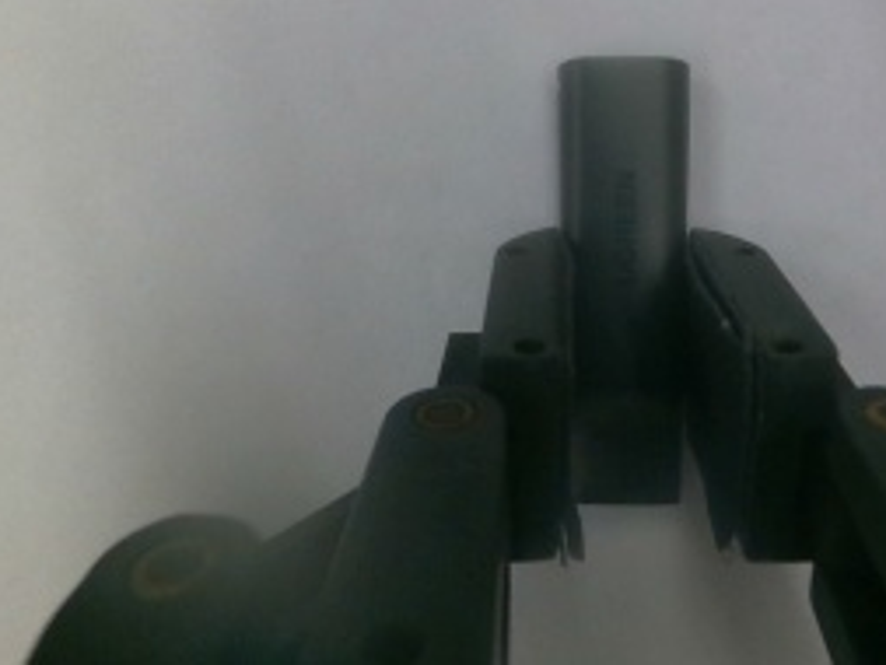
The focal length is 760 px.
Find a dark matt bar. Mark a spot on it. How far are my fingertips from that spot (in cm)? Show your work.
Where the fingertips would meet: at (615, 288), depth ~ 11.2 cm
Dark matt bar: at (625, 110), depth ~ 8.9 cm
Ahead = object depth - fingertip depth = 8.9 - 11.2 = -2.3 cm
Right of the fingertips ~ -0.1 cm
Down from the fingertips ~ -2.2 cm
Distance = sqrt(ahead**2 + right**2 + down**2) = sqrt((-2.3)**2 + (-0.1)**2 + (-2.2)**2) = 3.2 cm
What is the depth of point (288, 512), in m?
0.116
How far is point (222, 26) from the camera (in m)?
0.122
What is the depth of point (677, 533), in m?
0.107
